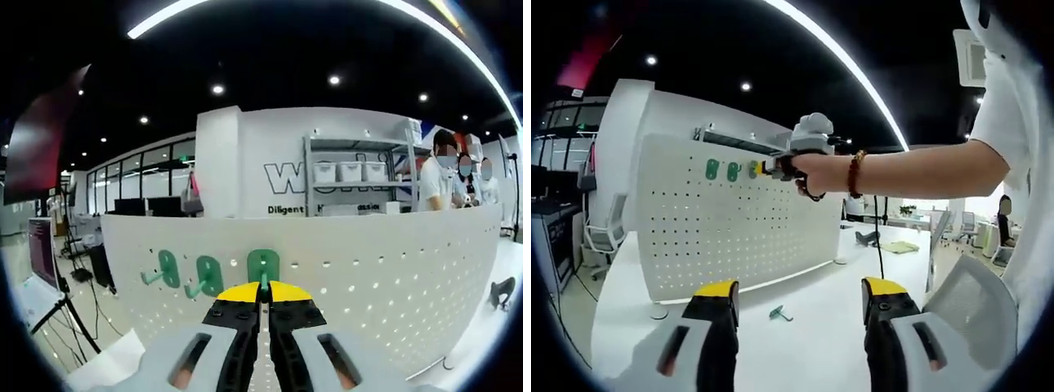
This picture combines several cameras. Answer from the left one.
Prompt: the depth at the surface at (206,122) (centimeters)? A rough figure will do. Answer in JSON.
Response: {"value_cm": 246}

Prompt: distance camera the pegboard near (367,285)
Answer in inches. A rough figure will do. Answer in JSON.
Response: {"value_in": 5}

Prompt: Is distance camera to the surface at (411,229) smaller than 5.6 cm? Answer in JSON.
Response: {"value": false}

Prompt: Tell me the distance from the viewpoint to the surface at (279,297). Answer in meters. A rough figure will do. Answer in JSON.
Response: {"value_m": 0.09}

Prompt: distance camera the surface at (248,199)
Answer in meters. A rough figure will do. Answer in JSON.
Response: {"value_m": 2.67}

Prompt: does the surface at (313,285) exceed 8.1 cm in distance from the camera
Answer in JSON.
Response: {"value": true}

